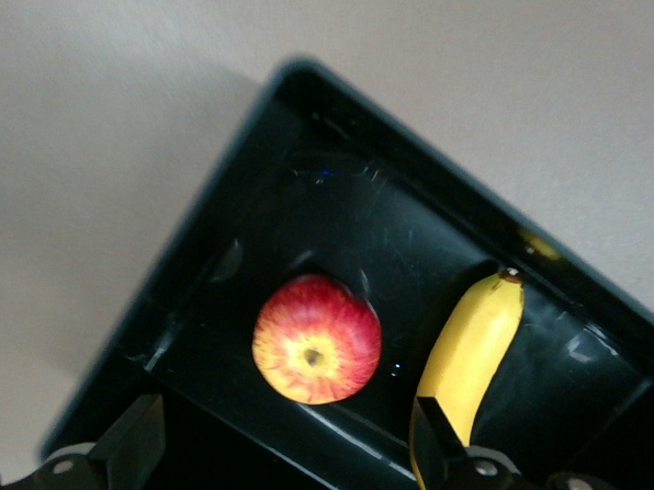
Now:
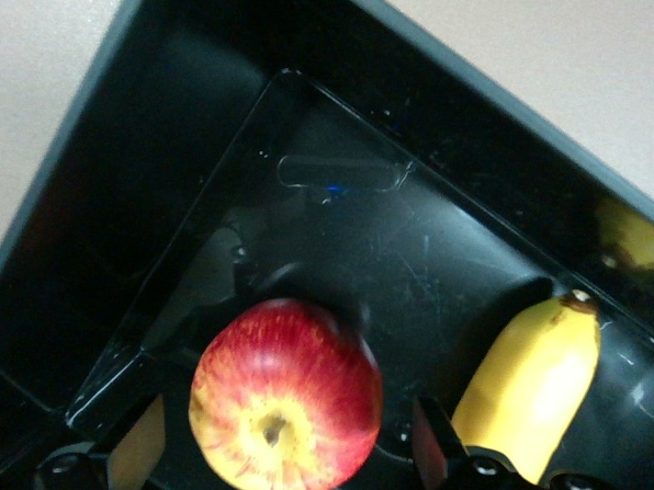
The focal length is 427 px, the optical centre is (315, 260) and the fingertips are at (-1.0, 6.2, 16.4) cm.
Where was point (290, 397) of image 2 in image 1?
[324, 335]
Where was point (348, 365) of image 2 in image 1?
[360, 314]
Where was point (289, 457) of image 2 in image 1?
[322, 374]
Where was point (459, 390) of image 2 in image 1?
[433, 338]
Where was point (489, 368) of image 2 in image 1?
[453, 322]
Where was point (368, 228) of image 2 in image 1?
[370, 225]
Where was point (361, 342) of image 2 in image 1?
[367, 302]
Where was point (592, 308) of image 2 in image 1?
[519, 279]
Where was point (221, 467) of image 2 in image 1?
[277, 382]
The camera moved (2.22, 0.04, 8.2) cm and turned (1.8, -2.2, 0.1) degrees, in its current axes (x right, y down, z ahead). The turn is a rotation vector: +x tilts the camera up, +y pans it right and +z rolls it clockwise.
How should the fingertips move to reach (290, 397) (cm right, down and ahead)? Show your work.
Match in image 1: (324, 335)
Lens distortion: small
Corrected for the turn = (324, 335) rotated by (-1.8, 2.2, -0.1) degrees = (341, 349)
Parallax in x = 341 - 290 = 51 px
Pixels from centre = 341 - 315 = 26 px
Depth = (focal length * move right - pixels from centre * move ahead) / parallax = (427 * 2.22 - 26 * 8.2) / 51 = (947.94 - 213.2) / 51 = 734.74 / 51 = 14.4 cm
Right of the camera = (x - centre x) * depth / focal length = (290 - 315) * 14.4 / 427 = -0.8 cm
Down from the camera = (y - centre y) * depth / focal length = (397 - 260) * 14.4 / 427 = 4.6 cm
Offset = (right, down, depth) - fingertips = (-0.8, 4.6, 14.4) - (-1.0, 6.2, 16.4) = (0.2, -1.6, -2.0) cm
Between the fingers? maybe
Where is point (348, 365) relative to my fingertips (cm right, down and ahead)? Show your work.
Match in image 1: (360, 314)
Lens distortion: small
Corrected for the turn = (360, 314) rotated by (-1.8, 2.2, -0.1) degrees = (377, 328)
Parallax in y = 328 - 365 = -37 px
Pixels from centre = 328 - 260 = 68 px
Depth = (focal length * move down - pixels from centre * move ahead) / parallax = (427 * 0.04 - 68 * 8.2) / (-37) = (17.08 - 557.6) / (-37) = -540.52 / (-37) = 14.6 cm
Right of the camera = (x - centre x) * depth / focal length = (348 - 315) * 14.6 / 427 = 1.1 cm
Down from the camera = (y - centre y) * depth / focal length = (365 - 260) * 14.6 / 427 = 3.6 cm
Offset = (right, down, depth) - fingertips = (1.1, 3.6, 14.6) - (-1.0, 6.2, 16.4) = (2.1, -2.6, -1.8) cm
Between the fingers? no
